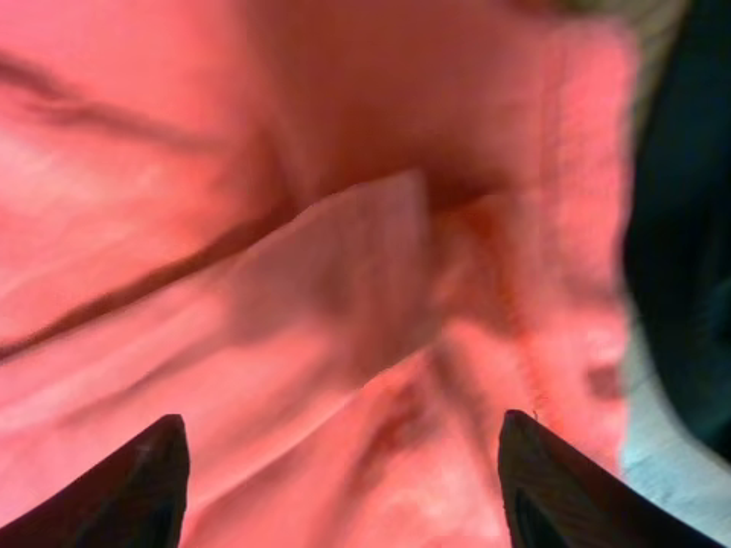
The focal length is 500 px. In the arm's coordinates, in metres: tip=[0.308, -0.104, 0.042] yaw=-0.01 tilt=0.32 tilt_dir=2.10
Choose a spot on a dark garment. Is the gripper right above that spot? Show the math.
Dark garment: at (728, 242)
Spot straight below the gripper: (369, 364)
Gap right in the picture ≈ 0.087 m
Gap up in the picture ≈ 0.039 m
Picture right, in the arm's axes = (cos(yaw), sin(yaw)) = (cos(-0.01), sin(-0.01)) = (1.000, -0.010)
Picture up, in the arm's axes = (-sin(yaw), cos(yaw)) = (0.010, 1.000)
Move = gap right × picture right + gap up × picture up = 0.087 × (1.000, -0.010) + 0.039 × (0.010, 1.000) = (0.087, 0.038) m
Target = tip + move = (0.308, -0.104) + (0.087, 0.038) = (0.395, -0.066) m
Distance to move = √(0.087² + 0.038²) = 0.095 m
Lined up (within 0.02 m)? 0.095 ≥ 0.02, so no
